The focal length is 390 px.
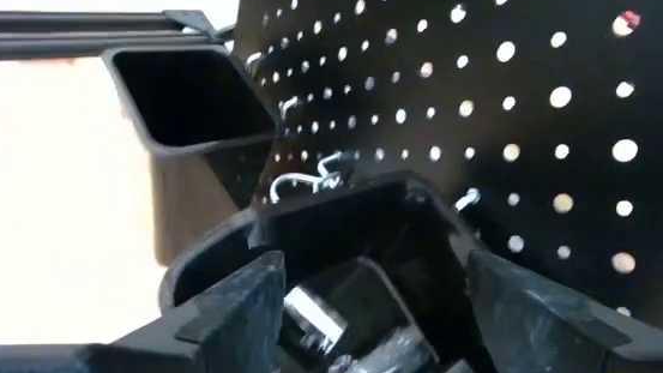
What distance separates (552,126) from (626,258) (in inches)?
1.91

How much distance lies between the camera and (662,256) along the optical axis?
4.43 inches

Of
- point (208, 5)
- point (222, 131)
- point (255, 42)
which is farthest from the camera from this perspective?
point (208, 5)

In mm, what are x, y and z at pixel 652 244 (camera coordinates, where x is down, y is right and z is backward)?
(17, 98, -114)

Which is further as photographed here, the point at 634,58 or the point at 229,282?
the point at 634,58

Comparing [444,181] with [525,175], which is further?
[444,181]

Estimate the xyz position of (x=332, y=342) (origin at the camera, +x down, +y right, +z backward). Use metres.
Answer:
(0.059, 0.001, -0.145)

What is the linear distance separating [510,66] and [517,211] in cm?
5.4

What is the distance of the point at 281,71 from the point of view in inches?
10.04

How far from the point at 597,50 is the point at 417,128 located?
76 mm

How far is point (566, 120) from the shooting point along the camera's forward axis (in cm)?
12.5

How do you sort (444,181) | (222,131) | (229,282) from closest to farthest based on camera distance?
1. (229,282)
2. (444,181)
3. (222,131)

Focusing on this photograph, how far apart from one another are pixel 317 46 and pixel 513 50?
0.380 feet

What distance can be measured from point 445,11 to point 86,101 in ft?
1.422

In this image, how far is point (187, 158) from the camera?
20.7 centimetres

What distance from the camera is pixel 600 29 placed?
0.113m

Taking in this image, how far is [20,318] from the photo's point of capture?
288 mm

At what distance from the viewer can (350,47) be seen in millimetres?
199

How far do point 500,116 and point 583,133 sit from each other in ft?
0.096

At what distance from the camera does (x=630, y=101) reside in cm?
11.1

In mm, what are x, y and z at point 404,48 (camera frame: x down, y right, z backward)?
(-61, 33, -173)

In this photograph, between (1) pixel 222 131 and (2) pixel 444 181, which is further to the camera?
(1) pixel 222 131

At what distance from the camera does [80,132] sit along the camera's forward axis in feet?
1.354
